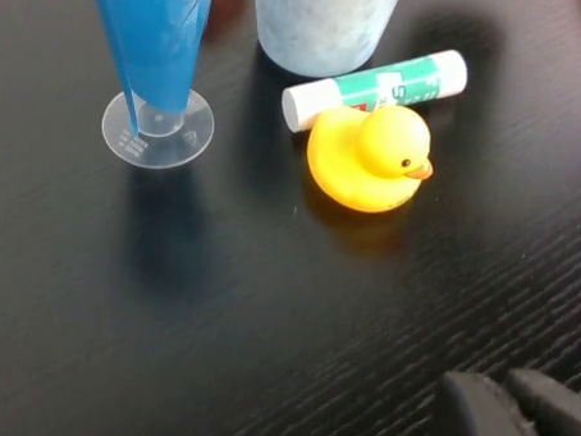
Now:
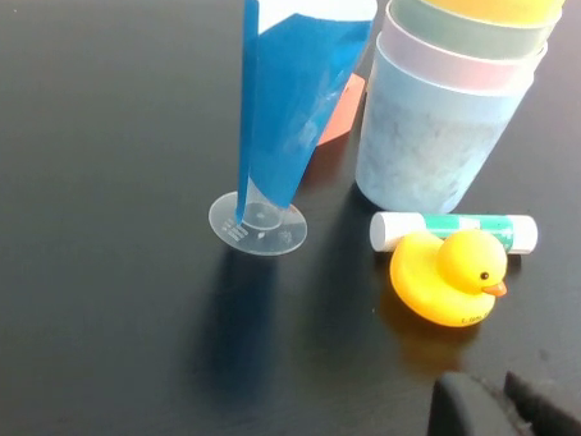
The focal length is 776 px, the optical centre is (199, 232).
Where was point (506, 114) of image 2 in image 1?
out of view
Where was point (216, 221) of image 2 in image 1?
[111, 136]
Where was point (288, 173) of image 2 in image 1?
[174, 80]
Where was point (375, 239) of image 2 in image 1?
[289, 119]
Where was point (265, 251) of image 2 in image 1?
[172, 162]
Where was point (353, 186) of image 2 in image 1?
[257, 46]
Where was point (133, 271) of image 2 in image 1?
[30, 227]
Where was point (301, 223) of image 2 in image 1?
[206, 113]
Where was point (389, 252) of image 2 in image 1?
[306, 132]
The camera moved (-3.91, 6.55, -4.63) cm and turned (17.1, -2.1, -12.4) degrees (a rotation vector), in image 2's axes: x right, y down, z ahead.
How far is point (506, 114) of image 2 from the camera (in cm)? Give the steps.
Same point in image 1: out of view, so can't triangulate
Estimated depth: about 39.3 cm
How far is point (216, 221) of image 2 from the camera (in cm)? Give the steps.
Same point in image 1: (111, 136)
Lens distortion: small
Without the rotation = (111, 136) rotated by (-17.1, 2.1, 12.4) degrees = (137, 354)
Parallax in y = 354 - 221 = 133 px
Pixels from centre = 354 - 232 = 122 px
Depth = (focal length * move down - pixels from centre * move ahead) / parallax = (776 * 6.55 - 122 * (-4.63)) / 133 = (5082.8 - (-564.86)) / 133 = 5647.66 / 133 = 42.5 cm
